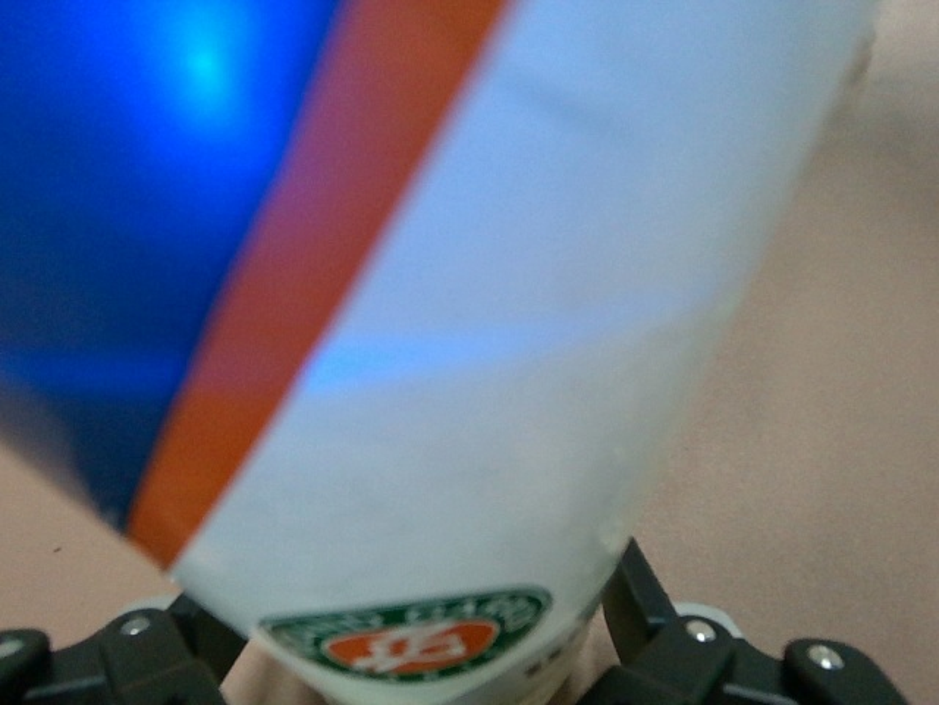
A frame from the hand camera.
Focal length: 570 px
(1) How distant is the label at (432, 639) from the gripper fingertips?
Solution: 3.3 inches
